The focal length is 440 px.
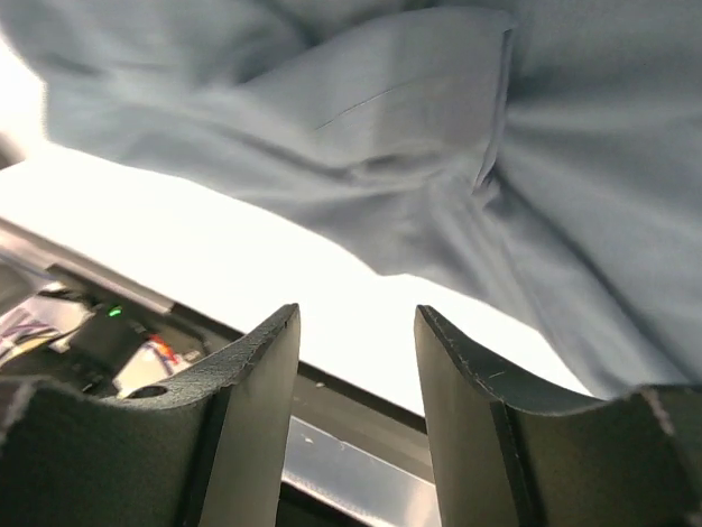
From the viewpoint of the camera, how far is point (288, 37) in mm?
173

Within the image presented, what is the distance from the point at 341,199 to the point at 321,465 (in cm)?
51.9

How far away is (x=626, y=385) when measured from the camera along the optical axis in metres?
0.241

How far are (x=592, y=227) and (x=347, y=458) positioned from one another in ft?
1.531

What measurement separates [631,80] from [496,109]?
0.142 feet

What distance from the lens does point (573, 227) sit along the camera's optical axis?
7.59 inches

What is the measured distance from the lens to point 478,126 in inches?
6.39

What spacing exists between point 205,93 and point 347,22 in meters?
0.083

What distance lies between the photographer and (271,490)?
11.4 centimetres

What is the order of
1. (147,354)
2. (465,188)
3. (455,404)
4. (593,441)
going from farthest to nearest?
1. (147,354)
2. (465,188)
3. (455,404)
4. (593,441)

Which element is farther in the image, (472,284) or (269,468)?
(472,284)

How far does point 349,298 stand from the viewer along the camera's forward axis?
0.310 metres

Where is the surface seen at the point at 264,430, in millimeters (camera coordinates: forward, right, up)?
(101, -20, -38)

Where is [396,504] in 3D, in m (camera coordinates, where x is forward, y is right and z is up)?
(0.621, 0.062, -0.339)

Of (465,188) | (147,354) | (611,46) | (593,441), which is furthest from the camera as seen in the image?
(147,354)

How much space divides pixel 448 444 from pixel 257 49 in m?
0.164

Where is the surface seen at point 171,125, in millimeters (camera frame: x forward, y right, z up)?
(241, -100, 76)

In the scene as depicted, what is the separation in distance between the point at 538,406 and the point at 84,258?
1.588 ft

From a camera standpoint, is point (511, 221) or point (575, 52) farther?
point (511, 221)

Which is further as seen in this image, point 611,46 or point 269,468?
point 611,46

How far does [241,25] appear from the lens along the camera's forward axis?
7.00 inches

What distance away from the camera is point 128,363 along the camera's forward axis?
481 millimetres

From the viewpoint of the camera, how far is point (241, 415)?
0.274 ft
